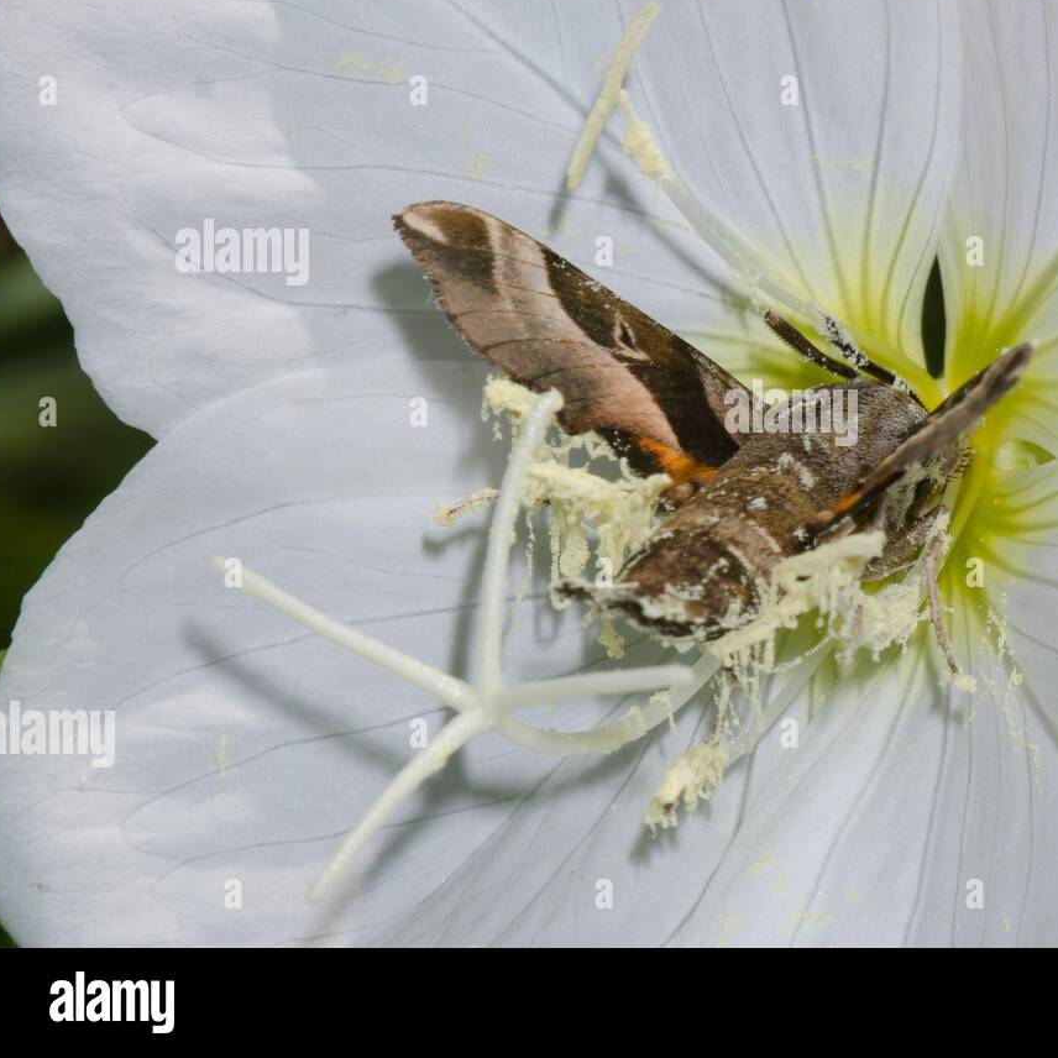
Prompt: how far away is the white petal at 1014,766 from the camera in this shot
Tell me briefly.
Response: Seen from the camera, the white petal at 1014,766 lies at a depth of 5.2in.

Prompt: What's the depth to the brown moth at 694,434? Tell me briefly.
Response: The distance from the camera to the brown moth at 694,434 is 5.3in.

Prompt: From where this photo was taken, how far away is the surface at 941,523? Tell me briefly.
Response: From where the picture was taken, the surface at 941,523 is about 5.4in away.

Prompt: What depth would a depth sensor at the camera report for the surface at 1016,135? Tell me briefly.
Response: Looking through the camera, the surface at 1016,135 is about 5.3in away.

